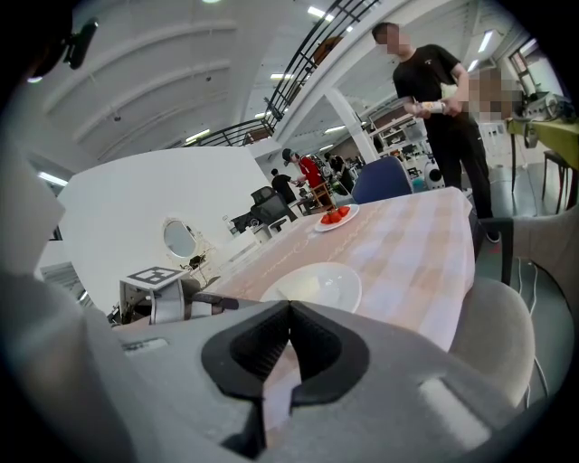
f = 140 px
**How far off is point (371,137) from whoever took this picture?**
2.02m

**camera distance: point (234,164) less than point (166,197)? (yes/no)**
no

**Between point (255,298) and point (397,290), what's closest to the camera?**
point (397,290)

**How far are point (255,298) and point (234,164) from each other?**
2.30m

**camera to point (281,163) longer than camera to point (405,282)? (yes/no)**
yes

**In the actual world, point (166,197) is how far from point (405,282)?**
2.47m

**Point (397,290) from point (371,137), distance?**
2.96m

